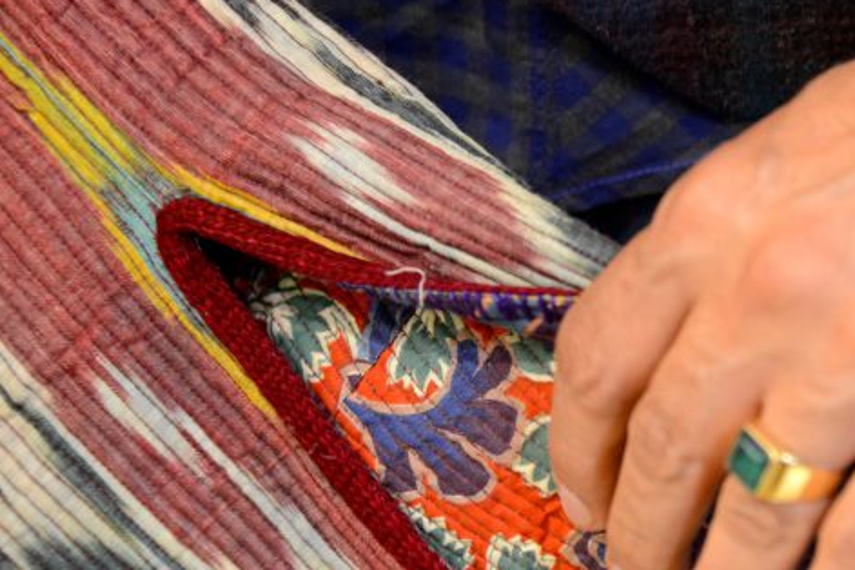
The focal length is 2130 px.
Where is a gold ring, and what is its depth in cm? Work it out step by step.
Position in the image: (779, 471)
Edges: (730, 451), (832, 492)
Apparent size = √((832 − 730)² + (492 − 451)²) = 110 px
Real size ≈ 2.2 cm
Depth = focal length × real size / apparent size = 2130 × 2.2 / 110 = 42.6 cm
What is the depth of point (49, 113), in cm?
53.9
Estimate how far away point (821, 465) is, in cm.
42.3
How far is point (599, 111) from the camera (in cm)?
55.9
